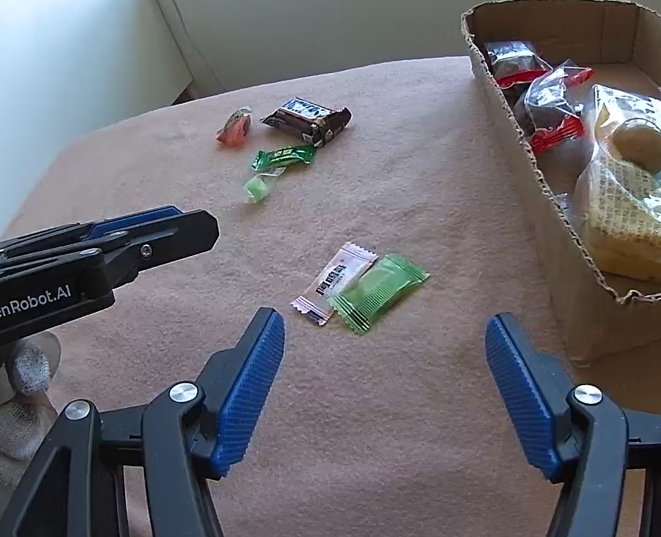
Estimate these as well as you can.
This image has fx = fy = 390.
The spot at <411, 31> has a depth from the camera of 60.8 centimetres.
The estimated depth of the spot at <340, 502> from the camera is 13.6 centimetres.
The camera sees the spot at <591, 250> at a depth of 13.6 centimetres.
